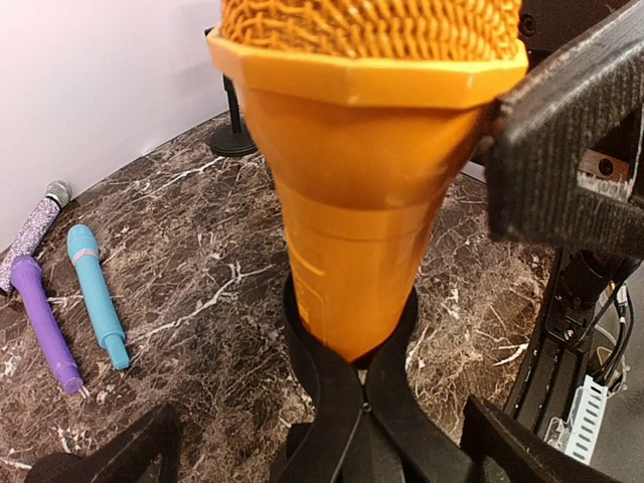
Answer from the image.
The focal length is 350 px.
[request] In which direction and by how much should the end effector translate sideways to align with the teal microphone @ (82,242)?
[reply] 0.312 m left.
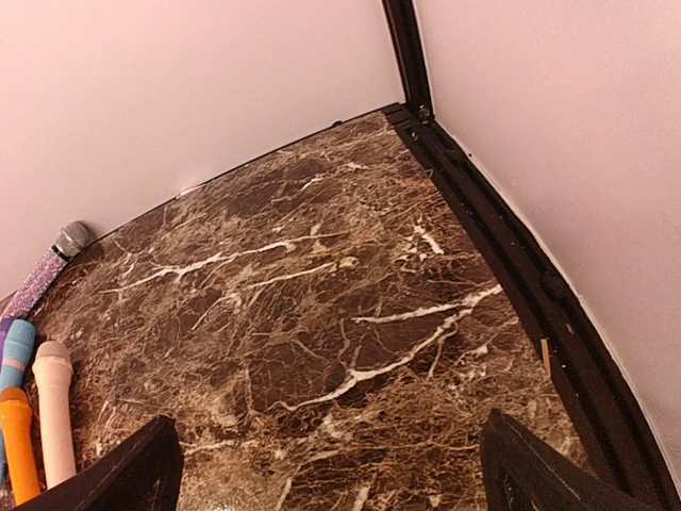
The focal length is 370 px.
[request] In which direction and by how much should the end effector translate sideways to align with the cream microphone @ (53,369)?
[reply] 0.311 m left.
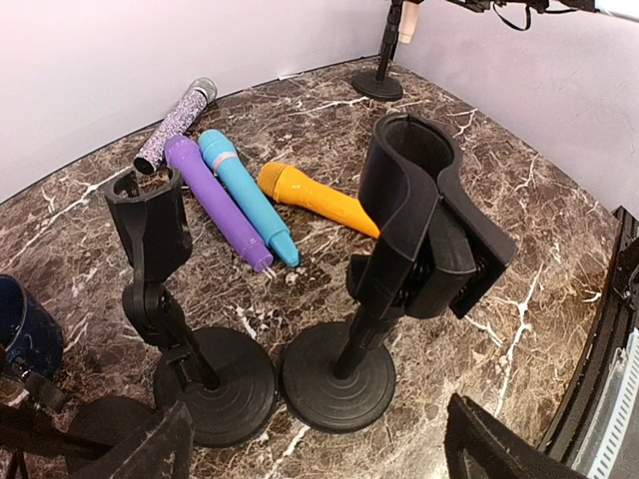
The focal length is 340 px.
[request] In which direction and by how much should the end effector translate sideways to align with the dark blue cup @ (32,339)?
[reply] 0.248 m left.
